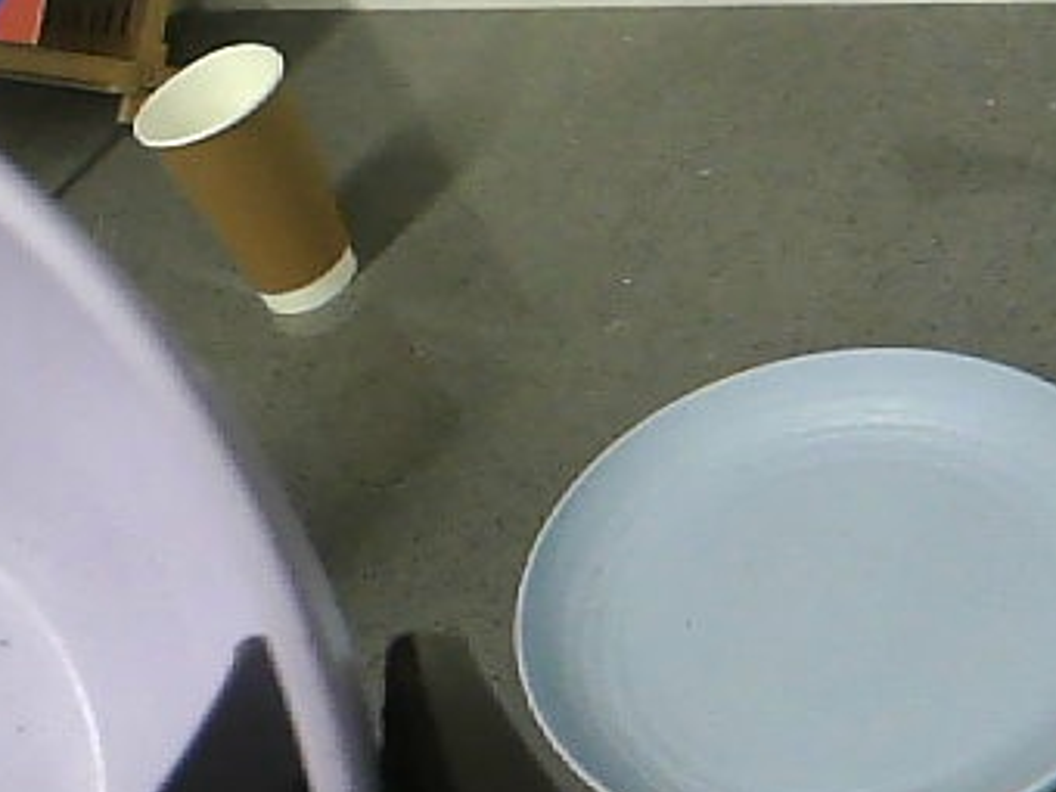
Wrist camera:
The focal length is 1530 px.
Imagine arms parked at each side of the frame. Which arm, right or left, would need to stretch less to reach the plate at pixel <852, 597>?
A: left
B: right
B
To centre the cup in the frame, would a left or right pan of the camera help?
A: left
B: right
A
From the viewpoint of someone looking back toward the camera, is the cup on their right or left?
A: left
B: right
B
